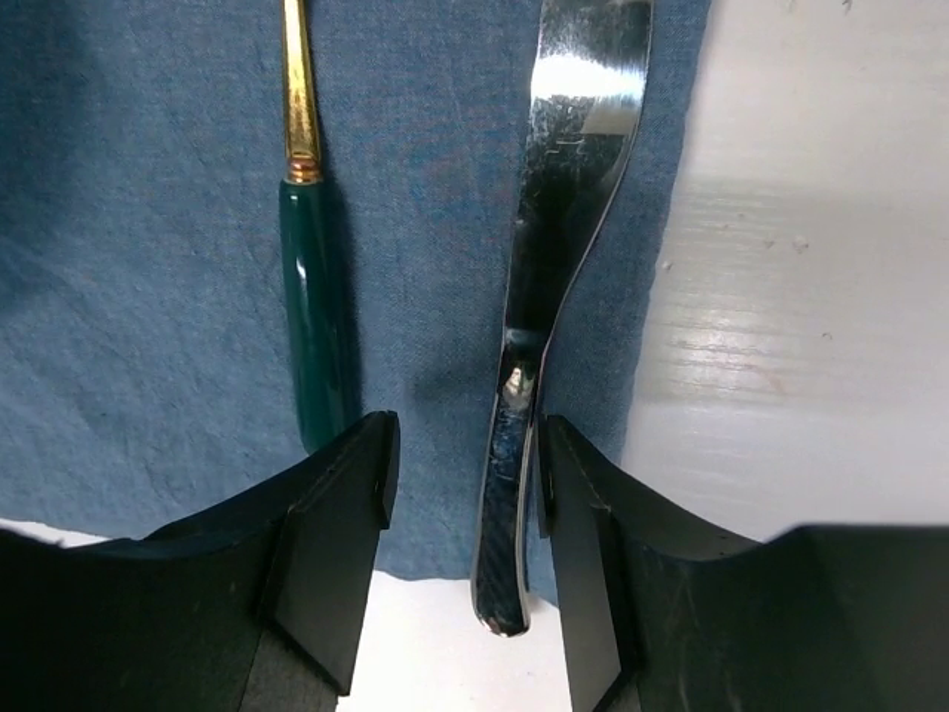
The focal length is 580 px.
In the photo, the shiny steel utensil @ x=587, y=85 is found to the right of the gripper.
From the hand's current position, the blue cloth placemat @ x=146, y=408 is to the left.
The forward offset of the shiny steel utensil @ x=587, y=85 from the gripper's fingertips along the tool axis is 3 centimetres.
